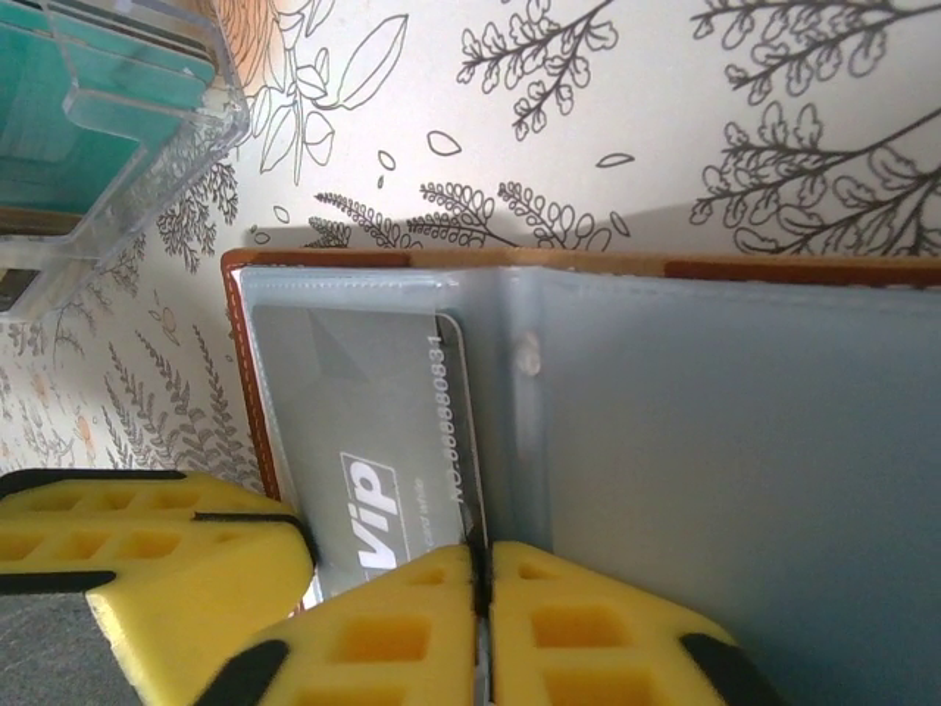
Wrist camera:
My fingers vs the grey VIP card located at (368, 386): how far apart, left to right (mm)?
For the grey VIP card located at (368, 386): 19 millimeters to the left.
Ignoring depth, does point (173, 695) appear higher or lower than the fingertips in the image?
In the image, point (173, 695) appears lower than the fingertips.
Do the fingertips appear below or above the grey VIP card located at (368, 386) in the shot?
In the shot, the fingertips are below the grey VIP card located at (368, 386).
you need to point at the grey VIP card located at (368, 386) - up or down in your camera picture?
Direction: up.
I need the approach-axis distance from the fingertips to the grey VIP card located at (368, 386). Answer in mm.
Estimated 15 millimeters.
